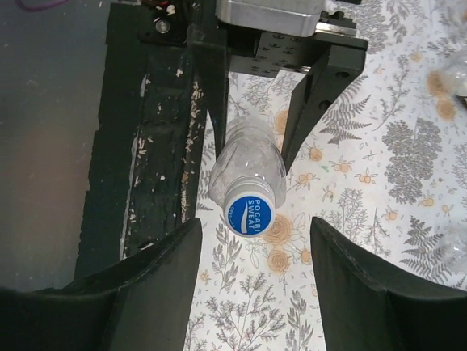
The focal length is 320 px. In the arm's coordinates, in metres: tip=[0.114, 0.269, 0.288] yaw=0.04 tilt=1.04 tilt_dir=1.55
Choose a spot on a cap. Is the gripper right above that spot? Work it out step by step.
Cap: at (248, 208)
Going straight down, the gripper lands at: (250, 227)
Error right in the picture ~ -0.002 m
Error up in the picture ~ 0.010 m
Picture right, in the arm's axes = (cos(yaw), sin(yaw)) = (cos(0.04), sin(0.04)) = (0.999, 0.040)
Picture up, in the arm's axes = (-sin(yaw), cos(yaw)) = (-0.040, 0.999)
Move = error right * picture right + error up * picture up = -0.002 * (0.999, 0.040) + 0.010 * (-0.040, 0.999) = (-0.002, 0.010) m
Target = tip + move = (0.114, 0.269) + (-0.002, 0.010) = (0.112, 0.279) m
Distance to move = sqrt((-0.002)**2 + 0.010**2) = 0.010 m
Lined up (within 0.02 m)? 0.010 < 0.02, so yes
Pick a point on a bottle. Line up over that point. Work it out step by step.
Bottle: at (246, 184)
Going straight down, the gripper lands at: (250, 227)
Error right in the picture ~ -0.002 m
Error up in the picture ~ 0.025 m
Picture right, in the arm's axes = (cos(yaw), sin(yaw)) = (cos(0.04), sin(0.04)) = (0.999, 0.040)
Picture up, in the arm's axes = (-sin(yaw), cos(yaw)) = (-0.040, 0.999)
Move = error right * picture right + error up * picture up = -0.002 * (0.999, 0.040) + 0.025 * (-0.040, 0.999) = (-0.003, 0.025) m
Target = tip + move = (0.114, 0.269) + (-0.003, 0.025) = (0.111, 0.294) m
Distance to move = sqrt((-0.003)**2 + 0.025**2) = 0.025 m
Lined up before the move (within 0.02 m)? 0.025 >= 0.02, so no
